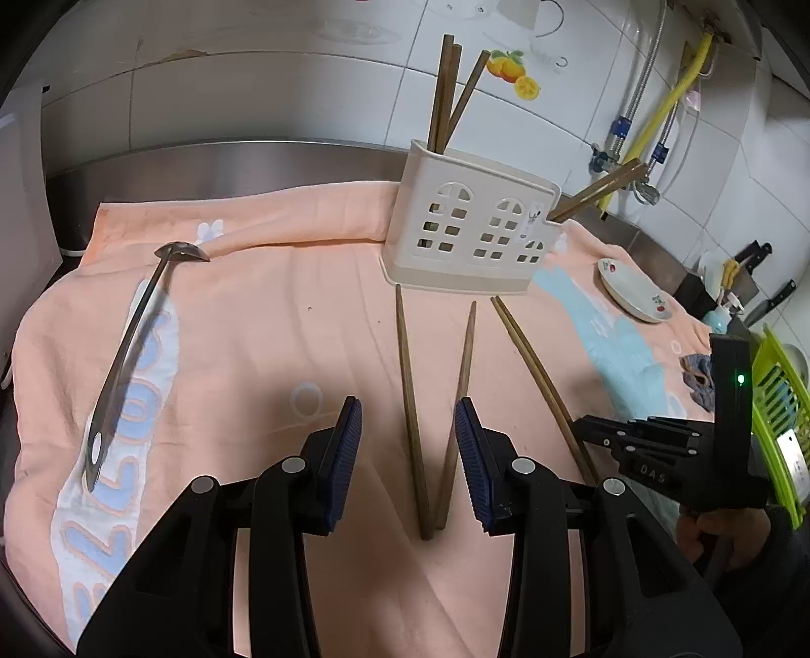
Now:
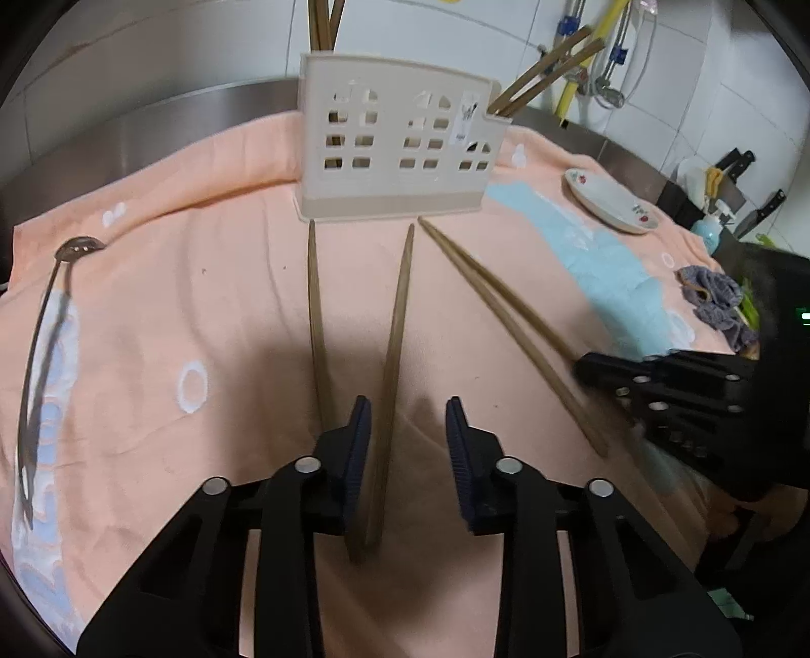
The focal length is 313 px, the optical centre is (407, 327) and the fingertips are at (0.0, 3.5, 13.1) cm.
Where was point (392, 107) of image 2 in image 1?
[479, 208]
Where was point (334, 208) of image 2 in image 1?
[416, 277]
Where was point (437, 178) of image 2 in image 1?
[498, 266]
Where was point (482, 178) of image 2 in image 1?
[532, 269]
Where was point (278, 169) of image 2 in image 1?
[369, 230]
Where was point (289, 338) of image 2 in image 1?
[388, 381]
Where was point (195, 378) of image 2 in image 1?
[310, 396]
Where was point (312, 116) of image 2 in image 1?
[416, 203]
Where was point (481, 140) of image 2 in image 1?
[537, 240]
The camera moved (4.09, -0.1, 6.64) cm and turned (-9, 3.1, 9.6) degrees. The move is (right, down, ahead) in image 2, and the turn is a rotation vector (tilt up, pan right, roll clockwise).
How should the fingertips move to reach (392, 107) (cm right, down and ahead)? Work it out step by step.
Same point in image 1: (479, 208)
Lens distortion: too large to triangulate
Depth ≈ 18.7 cm
Right of the camera ≈ -1.2 cm
Down from the camera ≈ -16.1 cm
From the fingertips = (right, down, depth) − fingertips = (-1.2, -16.1, 18.7) − (0.0, 3.5, 13.1) = (-1.2, -19.6, 5.6) cm
Between the fingers? no
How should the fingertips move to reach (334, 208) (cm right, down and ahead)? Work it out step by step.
Same point in image 1: (416, 277)
Lens distortion: too large to triangulate
Depth ≈ 24.2 cm
Right of the camera ≈ -6.1 cm
Down from the camera ≈ -9.9 cm
From the fingertips = (right, down, depth) − fingertips = (-6.1, -9.9, 24.2) − (0.0, 3.5, 13.1) = (-6.1, -13.4, 11.1) cm
Between the fingers? no
